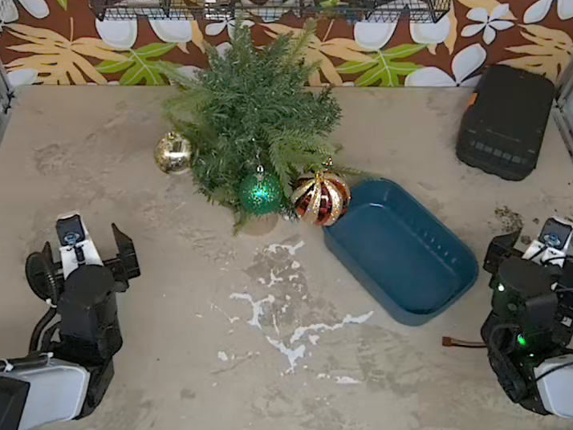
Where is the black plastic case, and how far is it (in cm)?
(505, 116), 115.0 cm
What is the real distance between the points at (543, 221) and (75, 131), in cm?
89.5
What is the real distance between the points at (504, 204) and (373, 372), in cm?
40.5
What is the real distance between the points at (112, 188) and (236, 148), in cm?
40.7
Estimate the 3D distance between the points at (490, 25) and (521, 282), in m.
0.63
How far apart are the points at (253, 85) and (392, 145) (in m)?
0.45
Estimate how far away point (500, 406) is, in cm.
84.7
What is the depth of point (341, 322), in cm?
92.0
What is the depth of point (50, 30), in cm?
114.8
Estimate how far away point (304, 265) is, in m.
0.98
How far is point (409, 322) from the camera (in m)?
0.91
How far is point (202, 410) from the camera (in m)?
0.84
